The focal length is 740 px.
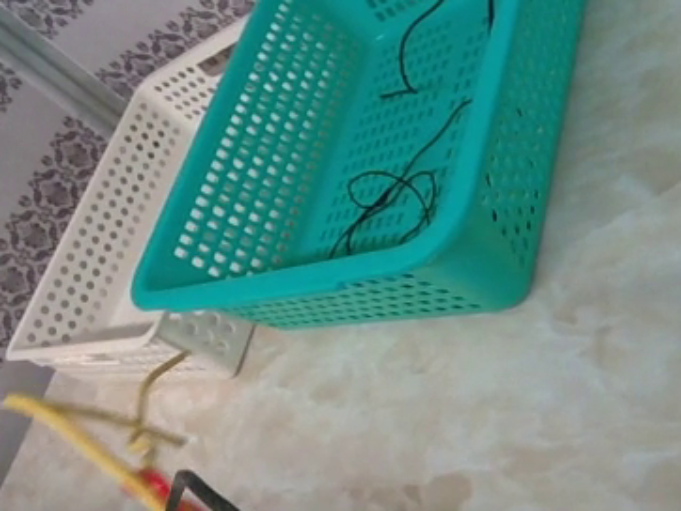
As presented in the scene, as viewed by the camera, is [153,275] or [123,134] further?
[123,134]

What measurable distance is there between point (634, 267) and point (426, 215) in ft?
0.459

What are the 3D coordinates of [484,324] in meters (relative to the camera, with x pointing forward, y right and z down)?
(0.406, 0.075, 0.037)

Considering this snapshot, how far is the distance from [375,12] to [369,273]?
14.50 inches

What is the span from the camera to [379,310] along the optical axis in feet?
1.390

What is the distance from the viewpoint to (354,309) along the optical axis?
0.425 meters

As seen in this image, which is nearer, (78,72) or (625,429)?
(625,429)

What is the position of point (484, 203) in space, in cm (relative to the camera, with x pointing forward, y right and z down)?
(34.7, 6.4, -2.3)

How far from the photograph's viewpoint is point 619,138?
416 mm

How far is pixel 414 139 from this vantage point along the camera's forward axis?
0.531m

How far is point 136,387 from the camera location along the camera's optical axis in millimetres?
615

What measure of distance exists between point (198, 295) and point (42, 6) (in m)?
0.534

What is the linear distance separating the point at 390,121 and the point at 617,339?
269 mm

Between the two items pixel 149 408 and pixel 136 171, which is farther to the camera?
pixel 136 171

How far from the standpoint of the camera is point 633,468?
0.315m

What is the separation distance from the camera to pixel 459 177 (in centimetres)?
31.5

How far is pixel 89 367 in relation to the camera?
0.599 m

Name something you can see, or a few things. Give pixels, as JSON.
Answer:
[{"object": "black cable", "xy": [202, 487]}]
